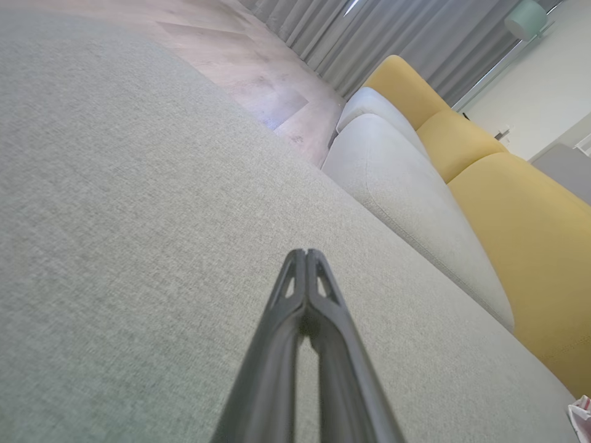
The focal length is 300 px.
Input: Give me the range from the camera to pixel (x=103, y=166). Use m. A rough figure will do.
Output: 0.18m
Input: Give me the range from the camera to pixel (x=57, y=151). Use m. A rough figure will do.
Output: 0.17m
Input: Give me the range from the camera to pixel (x=531, y=406). Use m. A rough figure will do.
Output: 0.32m
